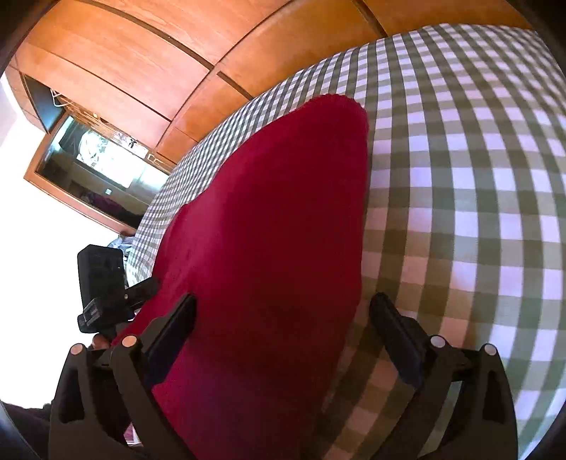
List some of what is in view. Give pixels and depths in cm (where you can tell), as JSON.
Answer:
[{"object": "checked cover", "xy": [460, 198], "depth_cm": 8.9}, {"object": "framed mirror", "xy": [88, 166]}, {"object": "stand", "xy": [103, 283]}]

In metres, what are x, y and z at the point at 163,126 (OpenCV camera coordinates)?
(-0.486, -0.465, 0.716)

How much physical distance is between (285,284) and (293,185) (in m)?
0.055

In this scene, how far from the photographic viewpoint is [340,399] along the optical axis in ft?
0.298

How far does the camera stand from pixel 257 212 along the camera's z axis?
0.119 meters

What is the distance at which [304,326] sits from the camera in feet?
0.331

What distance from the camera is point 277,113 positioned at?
0.308 m

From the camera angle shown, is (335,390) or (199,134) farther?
(199,134)

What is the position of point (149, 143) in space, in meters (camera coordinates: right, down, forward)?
(-0.649, -0.476, 0.857)

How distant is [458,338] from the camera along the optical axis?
2.62 inches

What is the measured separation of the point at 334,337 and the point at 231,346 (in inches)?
2.04

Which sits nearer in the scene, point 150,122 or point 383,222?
point 383,222

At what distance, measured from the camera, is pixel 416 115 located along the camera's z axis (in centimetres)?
12.8

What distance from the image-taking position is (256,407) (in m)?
0.084

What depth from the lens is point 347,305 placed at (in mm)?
107

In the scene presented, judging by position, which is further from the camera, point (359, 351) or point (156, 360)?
point (359, 351)

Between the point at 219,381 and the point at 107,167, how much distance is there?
3861 millimetres

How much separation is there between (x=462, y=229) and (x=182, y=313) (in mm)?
145
